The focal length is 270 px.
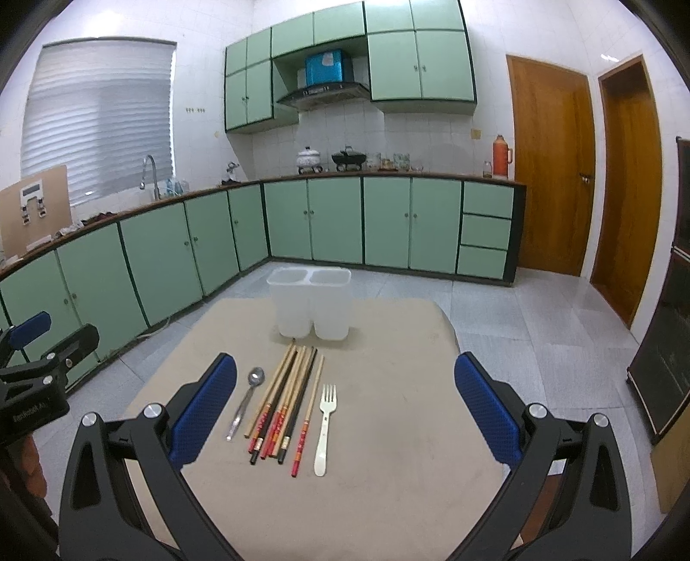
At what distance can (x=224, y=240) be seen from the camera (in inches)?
73.07

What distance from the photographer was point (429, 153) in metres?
2.044

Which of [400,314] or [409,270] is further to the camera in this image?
[409,270]

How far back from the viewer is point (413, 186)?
5.684 ft

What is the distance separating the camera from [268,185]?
2154 mm

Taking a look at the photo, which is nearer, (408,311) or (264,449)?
(264,449)

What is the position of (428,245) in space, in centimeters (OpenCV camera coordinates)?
(60.4, -27.1, 187.0)

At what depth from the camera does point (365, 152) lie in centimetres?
224.3

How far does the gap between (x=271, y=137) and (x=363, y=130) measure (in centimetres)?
105.2

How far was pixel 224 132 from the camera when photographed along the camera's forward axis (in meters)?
2.190

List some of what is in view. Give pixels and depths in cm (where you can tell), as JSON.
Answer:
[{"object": "white fork", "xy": [324, 427], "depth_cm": 32.2}, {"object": "metal spoon", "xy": [246, 401], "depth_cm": 36.3}, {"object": "beige table", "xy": [388, 452], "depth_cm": 28.1}, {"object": "white two-compartment holder", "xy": [311, 304], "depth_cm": 48.5}, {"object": "dark cabinet", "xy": [672, 345]}]

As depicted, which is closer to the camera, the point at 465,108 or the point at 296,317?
the point at 296,317

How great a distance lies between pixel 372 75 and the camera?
60.63 inches

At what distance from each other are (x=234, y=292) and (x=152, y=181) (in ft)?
3.869

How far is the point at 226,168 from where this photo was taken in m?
2.322

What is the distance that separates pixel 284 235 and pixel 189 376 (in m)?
2.011

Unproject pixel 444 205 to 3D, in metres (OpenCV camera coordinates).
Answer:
(0.685, -0.537, 1.705)

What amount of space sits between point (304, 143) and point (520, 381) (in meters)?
2.659
